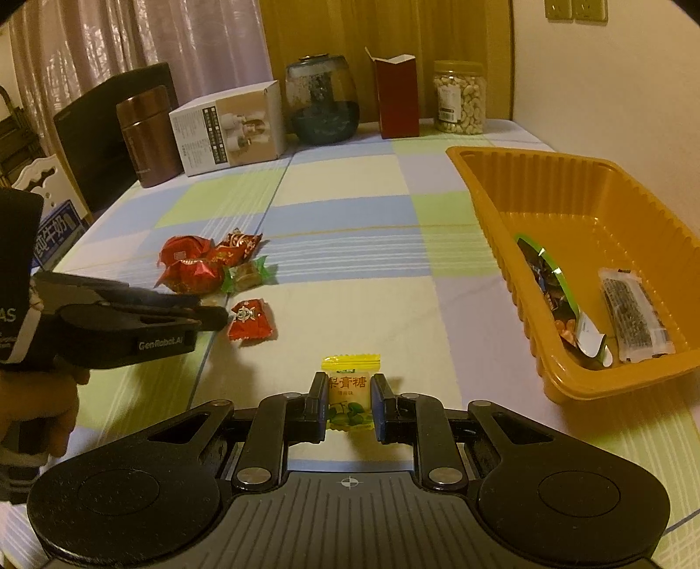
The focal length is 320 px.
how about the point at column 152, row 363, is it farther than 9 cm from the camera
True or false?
true
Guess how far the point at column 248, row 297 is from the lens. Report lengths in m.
roughly 0.269 m
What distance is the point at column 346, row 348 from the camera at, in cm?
roughly 21.7 cm
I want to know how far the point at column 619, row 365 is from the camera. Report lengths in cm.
roughly 16.1 cm
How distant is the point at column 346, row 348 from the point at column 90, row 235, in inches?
roughly 21.1 in
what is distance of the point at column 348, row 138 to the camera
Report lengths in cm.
roughly 54.8 cm
